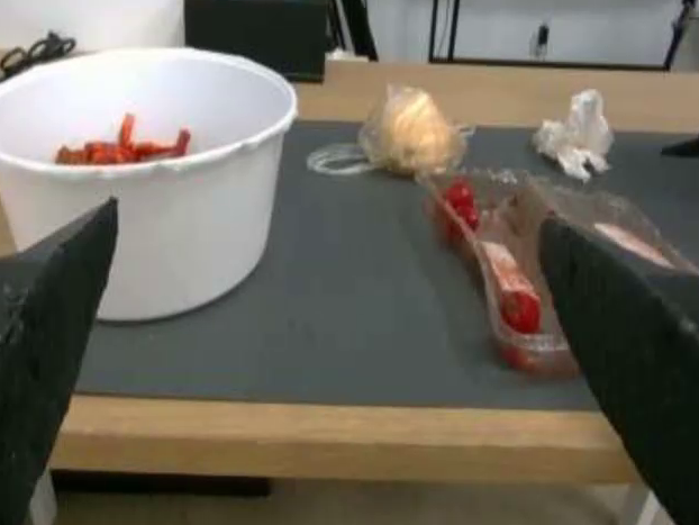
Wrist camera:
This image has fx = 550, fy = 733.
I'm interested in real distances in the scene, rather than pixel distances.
How far would I have to move to get from the point at (x=412, y=438) to the point at (x=234, y=229) in a straight line? ~14.8 centimeters.
How much distance separates the camera from the point at (x=128, y=64)? ~46.6 centimeters.
What's the camera's distance to the point at (x=696, y=44)? ~215.0 centimeters.
What's the depth of the point at (x=234, y=229) in this frame? ~35.5 centimeters.
Estimate the camera's range to the point at (x=99, y=228). ~11.2 centimeters.
the depth at the point at (x=17, y=435)? ~8.3 centimeters.
How far does the camera sit from the point at (x=412, y=438)? ~31.4 centimeters.
